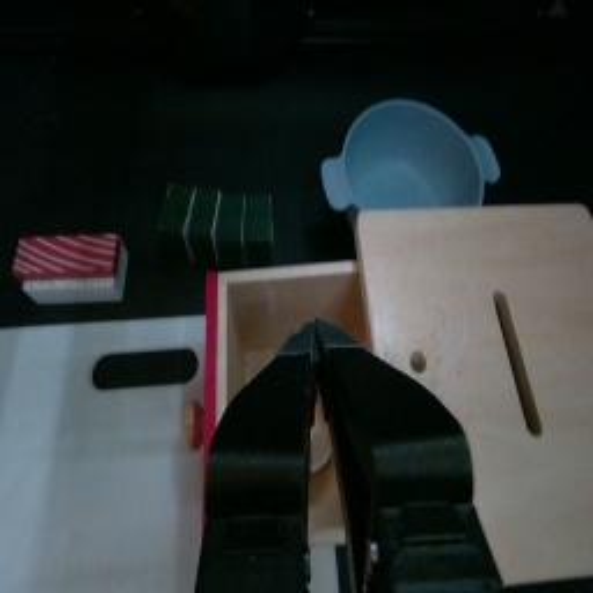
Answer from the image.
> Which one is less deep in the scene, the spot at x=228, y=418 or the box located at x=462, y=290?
the spot at x=228, y=418
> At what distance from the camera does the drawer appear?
246 mm
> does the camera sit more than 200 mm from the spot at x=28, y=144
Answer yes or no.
yes
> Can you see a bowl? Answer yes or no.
yes
